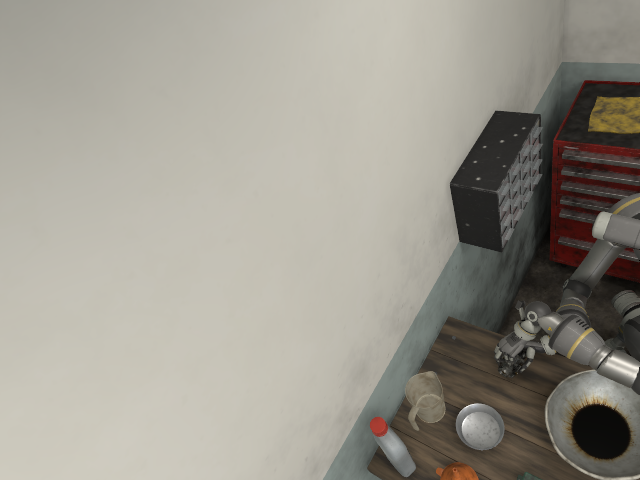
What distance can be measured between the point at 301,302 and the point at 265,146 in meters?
0.380

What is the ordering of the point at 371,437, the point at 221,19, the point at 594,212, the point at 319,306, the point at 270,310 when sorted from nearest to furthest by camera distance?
1. the point at 221,19
2. the point at 270,310
3. the point at 319,306
4. the point at 371,437
5. the point at 594,212

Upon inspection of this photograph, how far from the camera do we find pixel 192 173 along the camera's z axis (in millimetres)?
762

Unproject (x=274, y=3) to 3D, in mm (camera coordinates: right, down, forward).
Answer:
(-77, -402, 811)

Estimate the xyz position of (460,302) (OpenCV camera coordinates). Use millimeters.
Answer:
(580, 258, 1970)

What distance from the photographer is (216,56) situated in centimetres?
74.5

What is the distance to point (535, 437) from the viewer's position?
58.31 inches

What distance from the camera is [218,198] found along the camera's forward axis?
0.817 meters

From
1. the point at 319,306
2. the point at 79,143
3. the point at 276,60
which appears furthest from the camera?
the point at 319,306

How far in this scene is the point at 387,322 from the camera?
1.465m

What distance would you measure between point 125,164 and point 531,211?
2.332 meters

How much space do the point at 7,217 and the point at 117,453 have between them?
0.432 m

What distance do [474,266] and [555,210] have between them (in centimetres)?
69.5

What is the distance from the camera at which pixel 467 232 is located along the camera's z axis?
1715 mm

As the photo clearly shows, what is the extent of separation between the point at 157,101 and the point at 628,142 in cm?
197.7

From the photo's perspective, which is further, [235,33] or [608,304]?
[608,304]

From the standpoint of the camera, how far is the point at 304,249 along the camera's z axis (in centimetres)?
104.4

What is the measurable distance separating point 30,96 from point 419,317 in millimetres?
1368

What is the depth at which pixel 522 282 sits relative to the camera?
109.02 inches

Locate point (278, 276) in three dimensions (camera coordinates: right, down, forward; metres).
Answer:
(-0.087, 0.076, 0.995)

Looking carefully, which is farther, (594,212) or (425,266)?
(594,212)

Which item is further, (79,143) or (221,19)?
(221,19)

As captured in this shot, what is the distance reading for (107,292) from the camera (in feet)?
2.279
